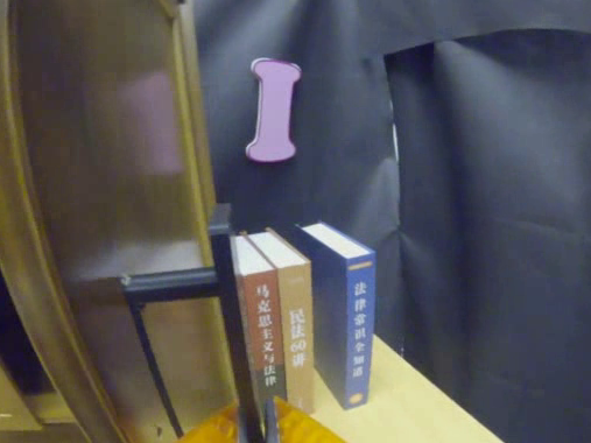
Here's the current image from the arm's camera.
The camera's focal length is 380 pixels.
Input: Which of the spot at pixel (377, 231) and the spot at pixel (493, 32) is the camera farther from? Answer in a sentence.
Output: Between the spot at pixel (377, 231) and the spot at pixel (493, 32), the more distant from the lens is the spot at pixel (377, 231).
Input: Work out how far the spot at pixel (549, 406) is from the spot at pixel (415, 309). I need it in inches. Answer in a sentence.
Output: The spot at pixel (415, 309) lies at a distance from the spot at pixel (549, 406) of about 22.6 inches.
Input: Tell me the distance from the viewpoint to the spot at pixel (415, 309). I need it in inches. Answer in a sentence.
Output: The range from the camera to the spot at pixel (415, 309) is 42.7 inches.
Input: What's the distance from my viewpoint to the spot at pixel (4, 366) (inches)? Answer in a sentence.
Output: The estimated depth of the spot at pixel (4, 366) from the camera is 12.1 inches.
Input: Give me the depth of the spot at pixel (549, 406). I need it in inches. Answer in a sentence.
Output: In camera coordinates, the spot at pixel (549, 406) has a depth of 21.4 inches.
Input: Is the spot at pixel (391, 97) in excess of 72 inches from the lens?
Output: no
